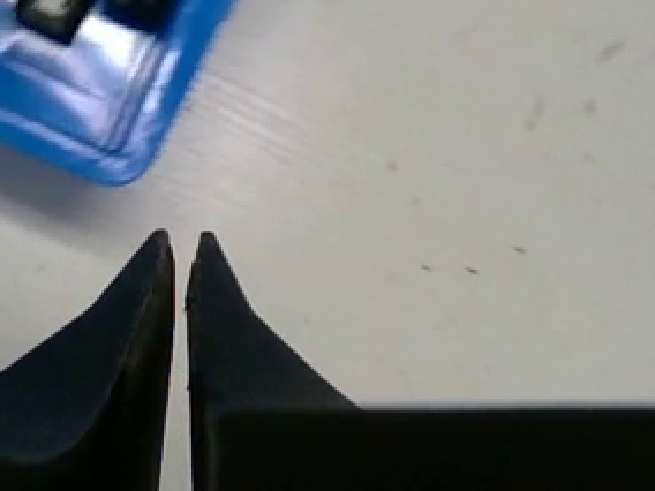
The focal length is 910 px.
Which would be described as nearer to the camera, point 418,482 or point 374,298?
point 418,482

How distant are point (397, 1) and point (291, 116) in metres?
0.063

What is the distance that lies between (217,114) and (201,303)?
230 mm

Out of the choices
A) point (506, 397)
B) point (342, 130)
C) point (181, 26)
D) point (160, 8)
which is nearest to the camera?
point (181, 26)

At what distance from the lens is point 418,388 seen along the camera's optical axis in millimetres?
358

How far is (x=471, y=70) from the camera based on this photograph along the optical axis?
36.2cm

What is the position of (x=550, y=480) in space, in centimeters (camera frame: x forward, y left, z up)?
(3.4, -0.8, -0.8)

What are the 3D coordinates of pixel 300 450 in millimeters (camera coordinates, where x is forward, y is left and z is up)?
(34, 1, -7)

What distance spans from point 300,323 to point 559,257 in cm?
11.0

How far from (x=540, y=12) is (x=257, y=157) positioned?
13.3 cm

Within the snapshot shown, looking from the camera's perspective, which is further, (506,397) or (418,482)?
(506,397)

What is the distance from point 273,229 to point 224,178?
0.026m

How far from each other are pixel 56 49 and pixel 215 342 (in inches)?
9.50

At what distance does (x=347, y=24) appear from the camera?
0.346 m

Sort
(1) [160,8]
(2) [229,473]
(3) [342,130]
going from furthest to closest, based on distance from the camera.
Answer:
1. (3) [342,130]
2. (1) [160,8]
3. (2) [229,473]

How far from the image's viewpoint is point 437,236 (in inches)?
14.14

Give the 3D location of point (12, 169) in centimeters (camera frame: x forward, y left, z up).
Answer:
(31.0, 11.2, 2.7)

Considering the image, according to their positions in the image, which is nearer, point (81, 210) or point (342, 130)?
point (81, 210)

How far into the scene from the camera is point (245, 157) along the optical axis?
335 millimetres

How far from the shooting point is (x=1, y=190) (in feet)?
1.014

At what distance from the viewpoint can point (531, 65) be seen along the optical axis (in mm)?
370

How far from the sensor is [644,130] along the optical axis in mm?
386

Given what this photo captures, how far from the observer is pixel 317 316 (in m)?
0.345
